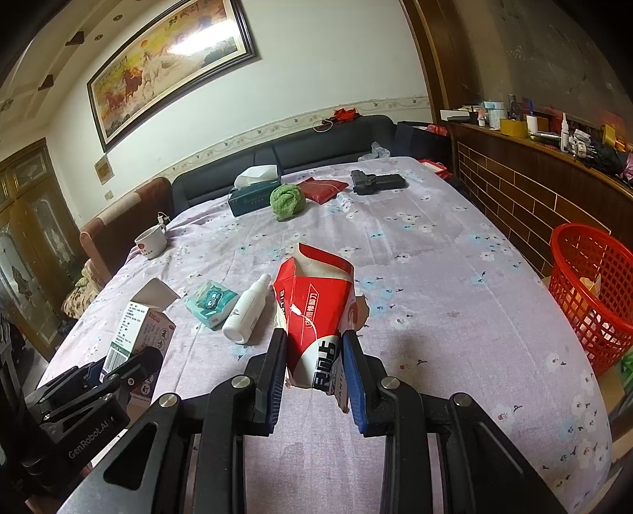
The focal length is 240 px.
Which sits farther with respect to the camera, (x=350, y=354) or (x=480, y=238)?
(x=480, y=238)

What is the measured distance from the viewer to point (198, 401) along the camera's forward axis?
6.6 cm

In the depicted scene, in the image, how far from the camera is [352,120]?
1379 millimetres

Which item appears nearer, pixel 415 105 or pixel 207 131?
pixel 415 105

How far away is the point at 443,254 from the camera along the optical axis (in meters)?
0.273

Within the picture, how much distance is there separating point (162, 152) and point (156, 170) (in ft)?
0.666

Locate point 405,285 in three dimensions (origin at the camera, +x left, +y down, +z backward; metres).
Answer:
(-0.103, 0.013, -0.252)

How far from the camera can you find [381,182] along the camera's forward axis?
484 mm

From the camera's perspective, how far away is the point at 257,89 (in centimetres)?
139.0

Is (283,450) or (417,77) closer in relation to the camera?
(283,450)

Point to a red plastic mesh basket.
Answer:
(594, 292)

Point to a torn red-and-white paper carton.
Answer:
(316, 312)

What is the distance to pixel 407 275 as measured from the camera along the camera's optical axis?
26.4 centimetres

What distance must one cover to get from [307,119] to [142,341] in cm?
180.6

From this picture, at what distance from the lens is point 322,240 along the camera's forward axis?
37.7 cm

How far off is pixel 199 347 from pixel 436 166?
130.5cm

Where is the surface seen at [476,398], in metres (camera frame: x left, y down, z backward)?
(-0.124, 0.094, -0.133)

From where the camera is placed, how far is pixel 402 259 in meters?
0.289

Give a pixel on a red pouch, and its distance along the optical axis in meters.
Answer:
(323, 189), 0.530 meters

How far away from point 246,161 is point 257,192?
1.169 m
